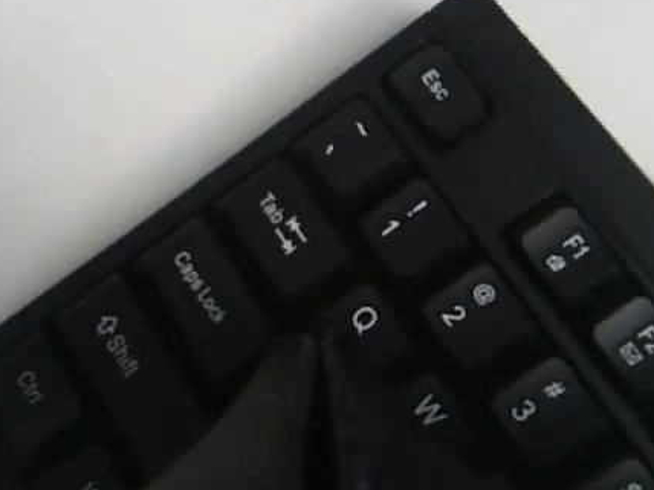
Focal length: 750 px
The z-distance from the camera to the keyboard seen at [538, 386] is 12.8 centimeters.
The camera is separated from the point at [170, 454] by 13.7 centimeters.
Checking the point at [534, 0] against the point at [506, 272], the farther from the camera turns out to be the point at [534, 0].
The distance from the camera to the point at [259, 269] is 13.9 centimeters.
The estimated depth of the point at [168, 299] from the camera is 14.1 centimeters.
